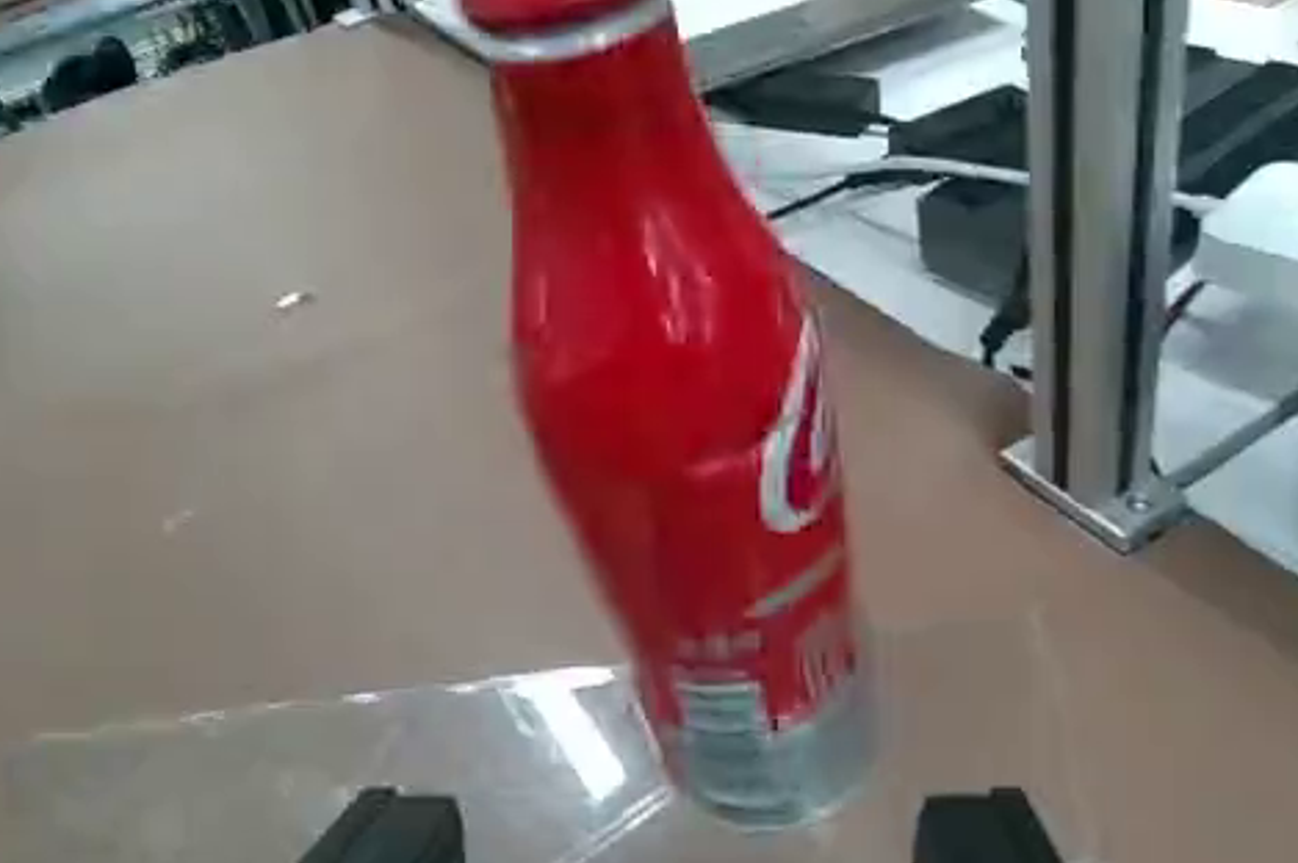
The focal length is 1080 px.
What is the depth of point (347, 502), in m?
0.592
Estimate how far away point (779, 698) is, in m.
0.204
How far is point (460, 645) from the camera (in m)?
0.497
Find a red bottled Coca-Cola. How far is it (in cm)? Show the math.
Pixel: (679, 413)
Edge pixels: (516, 361), (807, 308)
Size in the image = sqrt((807 - 516)**2 + (361 - 308)**2) = 296 px
Actual size ~ 4.6 cm
Distance = focal length * actual size / size in the image = 1080 * 4.6 / 296 = 16.8 cm
